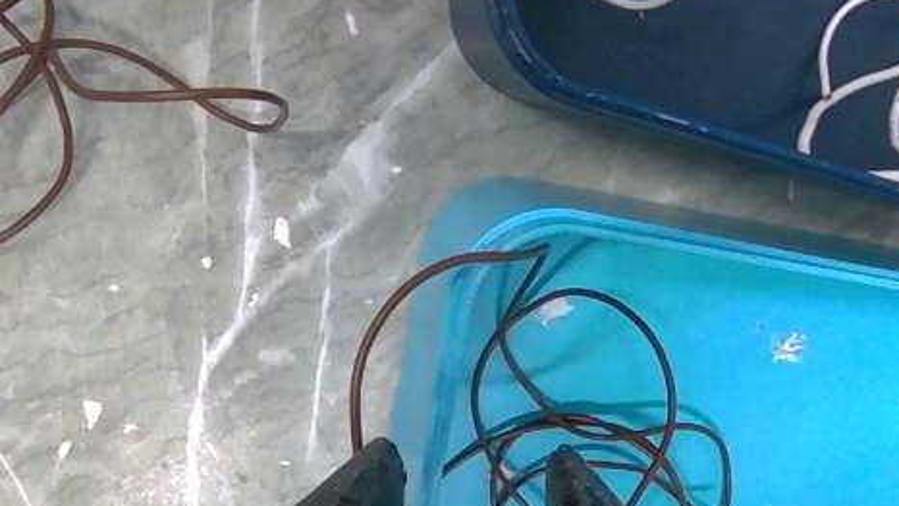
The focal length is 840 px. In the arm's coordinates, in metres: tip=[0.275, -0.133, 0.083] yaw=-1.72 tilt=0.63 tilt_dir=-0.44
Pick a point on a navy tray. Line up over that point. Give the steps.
Navy tray: at (693, 70)
Spot straight below the gripper: (452, 401)
Gap right in the picture ≈ 0.068 m
Gap up in the picture ≈ 0.069 m
Picture right, in the arm's axes = (cos(yaw), sin(yaw)) = (cos(-1.72), sin(-1.72)) = (-0.149, -0.989)
Picture up, in the arm's axes = (-sin(yaw), cos(yaw)) = (0.989, -0.149)
Move = gap right · picture right + gap up · picture up = 0.068 · (-0.149, -0.989) + 0.069 · (0.989, -0.149) = (0.058, -0.078) m
Target = tip + move = (0.275, -0.133) + (0.058, -0.078) = (0.333, -0.211) m
Length of the move = √(0.058² + (-0.078)²) = 0.097 m
Lined up before moving (within 0.02 m)? 0.097 ≥ 0.02, so no
